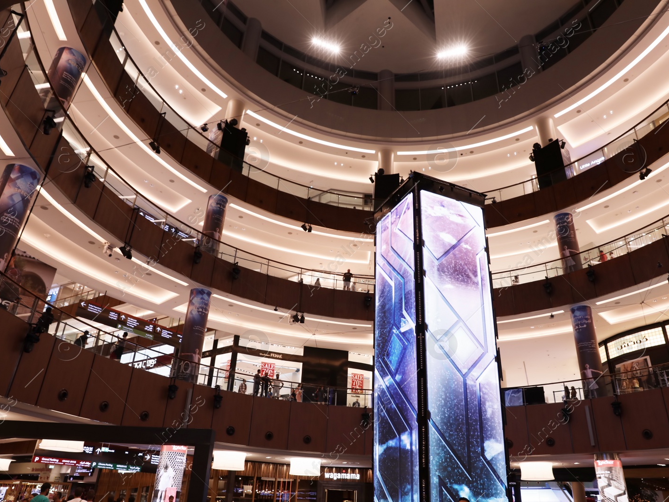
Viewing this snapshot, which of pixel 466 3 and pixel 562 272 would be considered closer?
pixel 562 272

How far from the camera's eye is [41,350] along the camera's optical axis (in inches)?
427

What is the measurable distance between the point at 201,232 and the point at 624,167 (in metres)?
16.6

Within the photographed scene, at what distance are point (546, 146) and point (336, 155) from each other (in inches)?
436

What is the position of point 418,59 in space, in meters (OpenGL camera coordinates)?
(5.10, 11.58, -29.04)

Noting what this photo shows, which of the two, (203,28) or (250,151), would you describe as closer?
(203,28)

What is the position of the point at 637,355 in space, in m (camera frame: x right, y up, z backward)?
(13.38, -4.61, -20.92)

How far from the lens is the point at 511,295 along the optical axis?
1969 centimetres

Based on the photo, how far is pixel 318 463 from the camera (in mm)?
16961

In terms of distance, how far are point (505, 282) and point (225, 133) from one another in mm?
13963

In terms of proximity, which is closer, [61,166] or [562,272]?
[61,166]

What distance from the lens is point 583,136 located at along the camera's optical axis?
25143mm

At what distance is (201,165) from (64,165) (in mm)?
7686

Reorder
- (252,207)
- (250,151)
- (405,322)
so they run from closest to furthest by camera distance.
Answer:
(405,322) < (252,207) < (250,151)

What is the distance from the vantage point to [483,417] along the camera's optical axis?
3660 mm

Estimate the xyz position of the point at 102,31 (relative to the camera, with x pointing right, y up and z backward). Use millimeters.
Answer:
(-7318, 6925, -15423)

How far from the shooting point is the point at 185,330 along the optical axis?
672 inches

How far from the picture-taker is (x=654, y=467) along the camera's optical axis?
18026 mm

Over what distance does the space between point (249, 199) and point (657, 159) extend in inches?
634

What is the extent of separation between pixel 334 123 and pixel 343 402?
1499 centimetres

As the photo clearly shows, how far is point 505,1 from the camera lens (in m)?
25.2

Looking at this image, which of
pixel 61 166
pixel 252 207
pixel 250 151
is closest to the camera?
pixel 61 166

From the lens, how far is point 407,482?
3.46 meters
